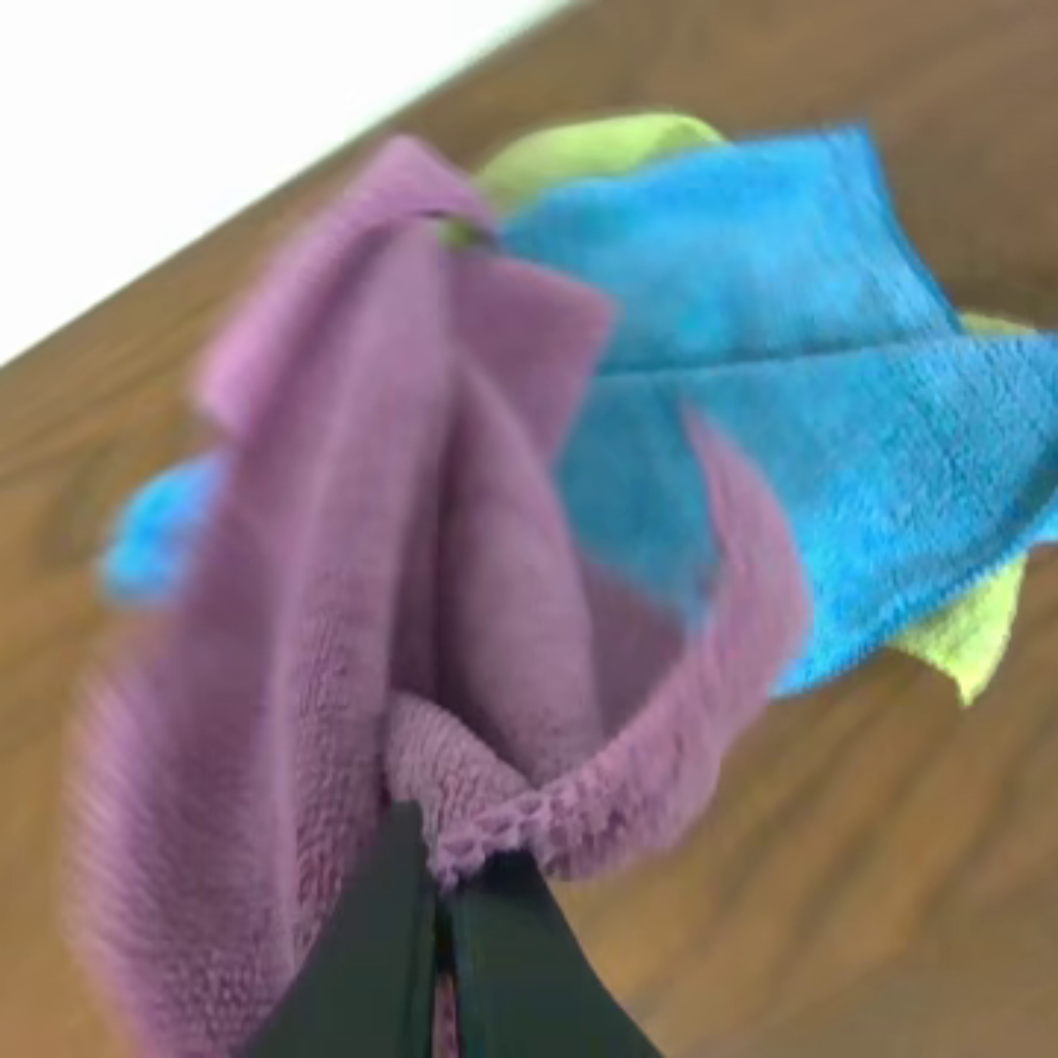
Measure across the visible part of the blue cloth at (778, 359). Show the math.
True size ≈ 19.4 cm
Opposite edges: (542, 194), (1038, 542)
Apparent size = sqrt((1038 - 542)^2 + (542 - 194)^2) = 606 px
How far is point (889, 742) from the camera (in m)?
0.286
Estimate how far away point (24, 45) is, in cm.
33.3
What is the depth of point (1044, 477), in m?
0.250
